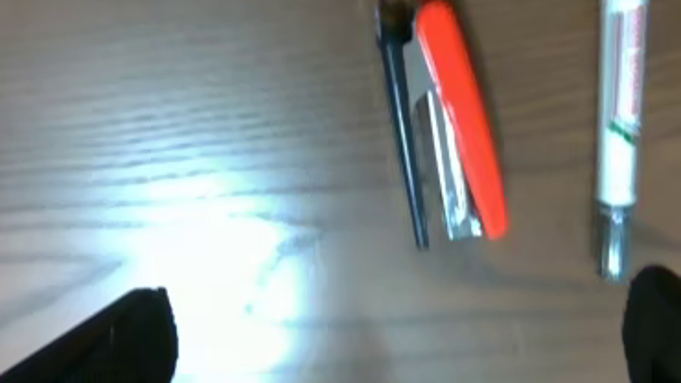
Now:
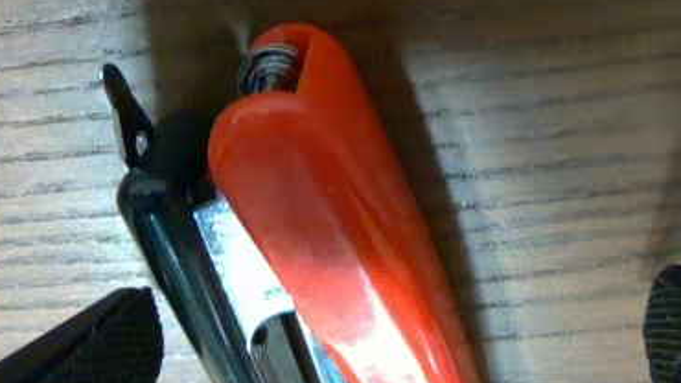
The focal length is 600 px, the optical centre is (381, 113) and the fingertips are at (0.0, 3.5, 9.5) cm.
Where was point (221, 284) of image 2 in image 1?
[407, 85]
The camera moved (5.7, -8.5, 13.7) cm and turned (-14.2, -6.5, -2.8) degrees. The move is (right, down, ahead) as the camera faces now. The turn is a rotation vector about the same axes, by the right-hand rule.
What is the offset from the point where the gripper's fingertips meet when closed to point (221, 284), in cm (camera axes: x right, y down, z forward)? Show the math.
Same point in image 1: (407, 85)
Lens distortion: small
Without the rotation = (407, 85) rotated by (14.2, 6.5, 2.8) degrees = (484, -67)
Parallax in y = -67 - 284 = -351 px
Pixels from centre = -67 - 113 = -180 px
Depth = (focal length * move down - pixels from centre * move ahead) / parallax = (600 * (-8.5) - (-180) * 13.7) / (-351) = (-5100 - (-2466)) / (-351) = -2634 / (-351) = 7.5 cm
Right of the camera = (x - centre x) * depth / focal length = (221 - 381) * 7.5 / 600 = -2.0 cm
Down from the camera = (y - centre y) * depth / focal length = (284 - 113) * 7.5 / 600 = 2.1 cm
Offset = (right, down, depth) - fingertips = (-2.0, 2.1, 7.5) - (0.0, 3.5, 9.5) = (-2.0, -1.4, -2.0) cm
Between the fingers? no
